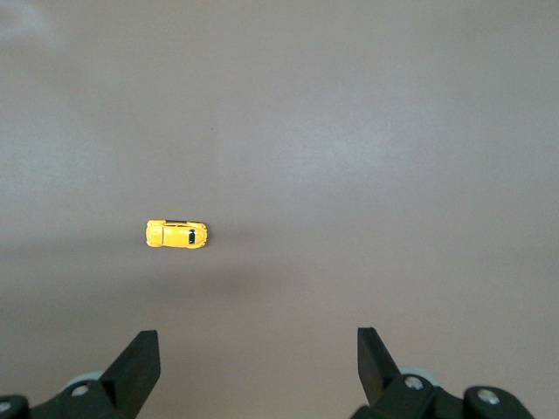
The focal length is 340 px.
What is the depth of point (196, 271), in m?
0.605
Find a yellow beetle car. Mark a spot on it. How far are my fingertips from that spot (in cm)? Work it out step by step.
Where the fingertips would meet: pixel (259, 333), depth ~ 16.4 cm
Yellow beetle car: pixel (187, 235), depth ~ 56.9 cm
Forward = object depth - fingertip depth = 56.9 - 16.4 = 40.5 cm
Right of the fingertips ~ -14.8 cm
Down from the fingertips ~ -1.9 cm
Distance = sqrt(forward**2 + right**2 + down**2) = sqrt(40.5**2 + (-14.8)**2 + (-1.9)**2) = 43.2 cm
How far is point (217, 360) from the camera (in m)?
0.619
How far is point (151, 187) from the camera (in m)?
0.592
